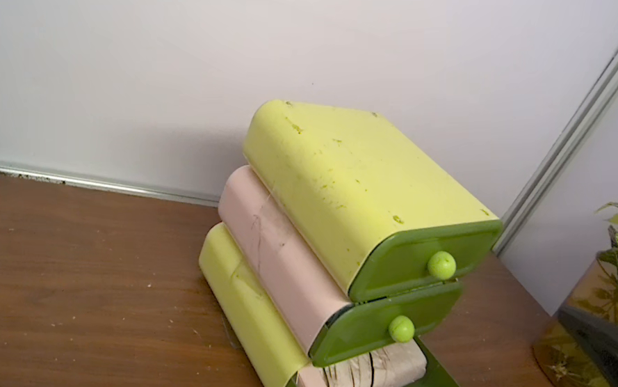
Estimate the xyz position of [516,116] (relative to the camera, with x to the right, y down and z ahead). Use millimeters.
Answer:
(362, -129, 859)

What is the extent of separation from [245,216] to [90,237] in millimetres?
197

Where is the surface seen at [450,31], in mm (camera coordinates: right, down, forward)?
(211, -229, 716)

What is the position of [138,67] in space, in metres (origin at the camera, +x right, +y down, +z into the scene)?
(-0.228, -0.155, 0.596)

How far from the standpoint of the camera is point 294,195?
0.428 meters

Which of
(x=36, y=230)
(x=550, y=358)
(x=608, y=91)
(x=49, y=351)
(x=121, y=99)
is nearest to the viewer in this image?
(x=49, y=351)

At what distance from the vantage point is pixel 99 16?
545 mm

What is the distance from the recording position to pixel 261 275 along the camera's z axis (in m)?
0.461

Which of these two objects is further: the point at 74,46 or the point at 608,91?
the point at 608,91

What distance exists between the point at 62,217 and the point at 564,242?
849 mm

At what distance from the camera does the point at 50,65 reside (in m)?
0.558

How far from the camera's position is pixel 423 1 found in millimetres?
673

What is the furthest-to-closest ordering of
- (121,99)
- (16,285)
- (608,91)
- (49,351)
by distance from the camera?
(608,91) > (121,99) > (16,285) > (49,351)

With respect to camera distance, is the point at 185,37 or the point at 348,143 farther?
the point at 185,37

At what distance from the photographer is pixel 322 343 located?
40.4 cm

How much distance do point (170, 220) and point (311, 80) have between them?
278 millimetres

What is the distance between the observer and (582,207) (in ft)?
2.928

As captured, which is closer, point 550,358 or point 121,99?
point 121,99

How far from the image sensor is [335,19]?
64.7cm

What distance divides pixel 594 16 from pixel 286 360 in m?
0.721

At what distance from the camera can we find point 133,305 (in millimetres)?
479

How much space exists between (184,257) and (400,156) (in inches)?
11.13

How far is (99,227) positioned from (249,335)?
225 millimetres
